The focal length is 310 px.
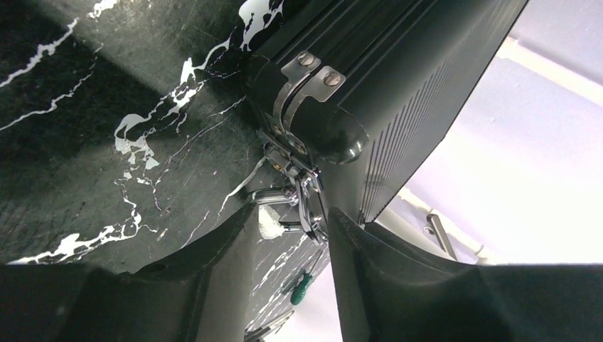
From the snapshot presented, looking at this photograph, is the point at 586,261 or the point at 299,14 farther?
the point at 586,261

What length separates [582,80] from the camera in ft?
1.592

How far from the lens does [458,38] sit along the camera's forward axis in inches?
4.97

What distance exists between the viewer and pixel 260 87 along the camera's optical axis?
0.394 ft

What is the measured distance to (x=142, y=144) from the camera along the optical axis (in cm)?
12.1

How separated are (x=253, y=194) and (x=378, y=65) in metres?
0.122

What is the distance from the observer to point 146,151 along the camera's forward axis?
0.124m

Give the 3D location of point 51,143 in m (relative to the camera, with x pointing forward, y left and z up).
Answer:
(0.094, 0.075, 0.009)

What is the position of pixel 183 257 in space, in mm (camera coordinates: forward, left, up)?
(83, 30, -23)

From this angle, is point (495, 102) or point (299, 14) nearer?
point (299, 14)

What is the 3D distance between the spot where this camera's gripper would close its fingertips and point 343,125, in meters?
0.057

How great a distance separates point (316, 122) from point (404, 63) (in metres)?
0.041

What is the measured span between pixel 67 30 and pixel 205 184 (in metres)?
0.102

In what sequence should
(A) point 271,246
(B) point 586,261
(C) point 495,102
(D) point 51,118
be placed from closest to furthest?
(D) point 51,118 → (A) point 271,246 → (C) point 495,102 → (B) point 586,261

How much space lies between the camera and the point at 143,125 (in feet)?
0.379

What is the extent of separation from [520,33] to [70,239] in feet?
2.096

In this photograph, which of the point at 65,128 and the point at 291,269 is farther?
the point at 291,269

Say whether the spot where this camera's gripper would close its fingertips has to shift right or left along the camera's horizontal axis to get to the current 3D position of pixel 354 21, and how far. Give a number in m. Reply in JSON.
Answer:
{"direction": "right", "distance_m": 0.026}

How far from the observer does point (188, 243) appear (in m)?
0.198

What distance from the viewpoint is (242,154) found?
0.593ft

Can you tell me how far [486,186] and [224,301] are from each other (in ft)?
3.248

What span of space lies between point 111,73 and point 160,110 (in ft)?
0.079

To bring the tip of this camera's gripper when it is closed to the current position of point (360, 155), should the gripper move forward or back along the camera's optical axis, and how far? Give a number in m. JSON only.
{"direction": "back", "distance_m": 0.032}

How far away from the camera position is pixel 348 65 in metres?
0.115

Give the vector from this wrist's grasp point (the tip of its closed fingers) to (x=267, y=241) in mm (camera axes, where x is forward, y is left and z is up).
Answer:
(173, 28, -53)

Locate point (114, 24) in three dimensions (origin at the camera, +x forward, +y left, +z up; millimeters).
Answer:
(87, 52, 43)

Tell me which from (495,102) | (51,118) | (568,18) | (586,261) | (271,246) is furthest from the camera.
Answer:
(586,261)
